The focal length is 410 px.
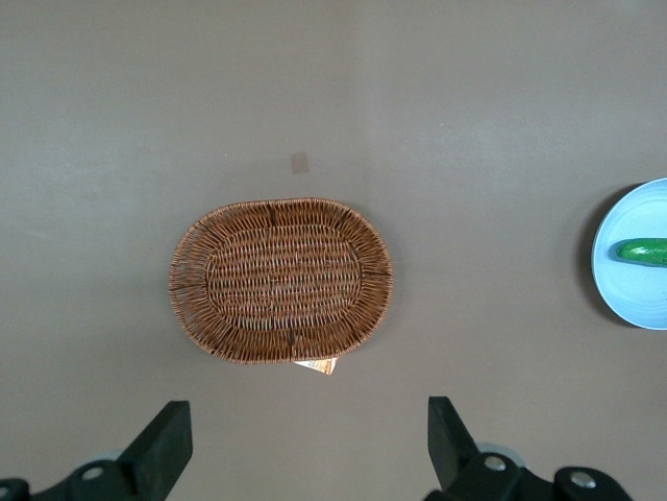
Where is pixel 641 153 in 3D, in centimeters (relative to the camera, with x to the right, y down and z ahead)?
(43.7, -14.6, 57.5)

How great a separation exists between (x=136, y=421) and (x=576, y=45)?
837 mm

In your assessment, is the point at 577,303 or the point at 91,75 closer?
the point at 91,75

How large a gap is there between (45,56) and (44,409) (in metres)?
0.50

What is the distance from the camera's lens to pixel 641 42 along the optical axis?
1.826 ft

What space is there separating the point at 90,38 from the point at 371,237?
1.504 feet

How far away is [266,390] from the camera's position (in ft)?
1.97

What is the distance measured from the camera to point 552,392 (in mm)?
615

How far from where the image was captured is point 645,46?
0.56 metres

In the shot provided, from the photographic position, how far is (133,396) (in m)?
0.59

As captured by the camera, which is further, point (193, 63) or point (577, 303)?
point (577, 303)

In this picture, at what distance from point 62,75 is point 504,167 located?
61.9 centimetres

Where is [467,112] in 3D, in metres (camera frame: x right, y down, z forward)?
(0.182, -0.200, 0.560)

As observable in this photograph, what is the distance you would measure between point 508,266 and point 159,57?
565mm

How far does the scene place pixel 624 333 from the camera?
60.8 cm

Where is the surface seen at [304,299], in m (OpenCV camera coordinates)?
(-0.045, 0.061, 0.578)

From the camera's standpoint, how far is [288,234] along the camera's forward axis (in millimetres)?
569

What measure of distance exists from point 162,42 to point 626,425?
88.3 centimetres

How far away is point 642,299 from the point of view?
23.36 inches

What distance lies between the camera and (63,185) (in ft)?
1.82
